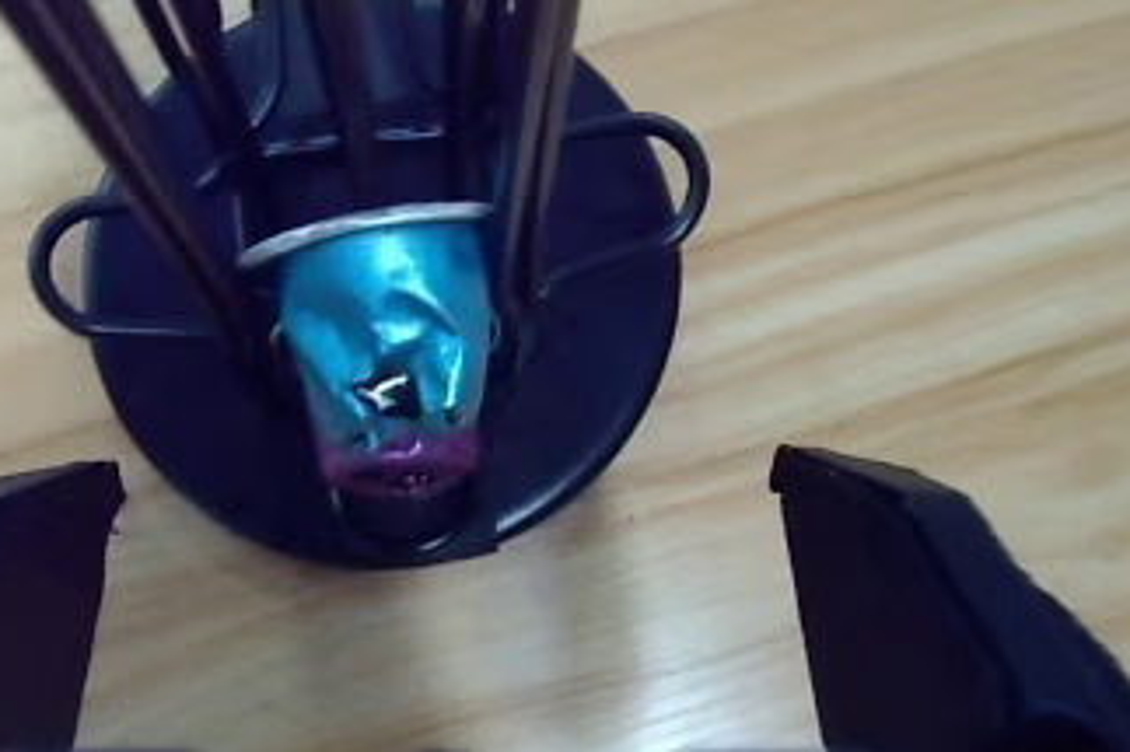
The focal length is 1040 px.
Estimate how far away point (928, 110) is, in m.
0.201
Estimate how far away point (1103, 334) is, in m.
0.195
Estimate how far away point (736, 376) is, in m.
0.195
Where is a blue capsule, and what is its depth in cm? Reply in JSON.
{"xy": [393, 355], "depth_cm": 14.1}
